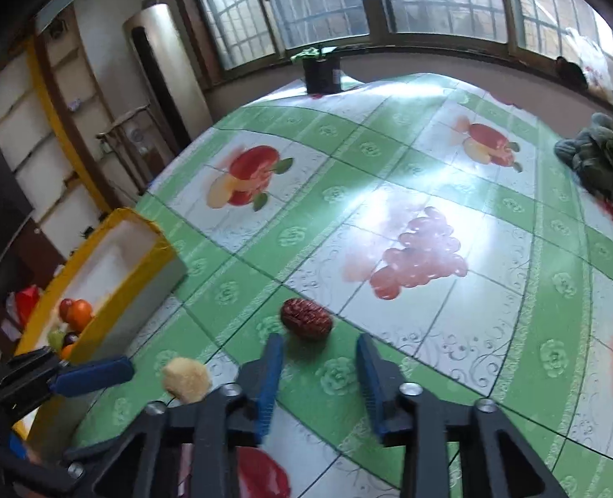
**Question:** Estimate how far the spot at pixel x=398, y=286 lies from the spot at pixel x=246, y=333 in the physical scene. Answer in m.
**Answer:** 0.096 m

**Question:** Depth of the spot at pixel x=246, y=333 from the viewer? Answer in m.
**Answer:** 0.148 m

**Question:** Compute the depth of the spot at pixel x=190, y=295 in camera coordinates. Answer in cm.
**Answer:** 18.6 cm

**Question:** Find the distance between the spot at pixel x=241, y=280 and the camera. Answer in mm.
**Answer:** 181 mm

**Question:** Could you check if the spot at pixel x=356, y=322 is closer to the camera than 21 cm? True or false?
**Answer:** True

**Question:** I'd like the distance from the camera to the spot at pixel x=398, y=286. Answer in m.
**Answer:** 0.144 m

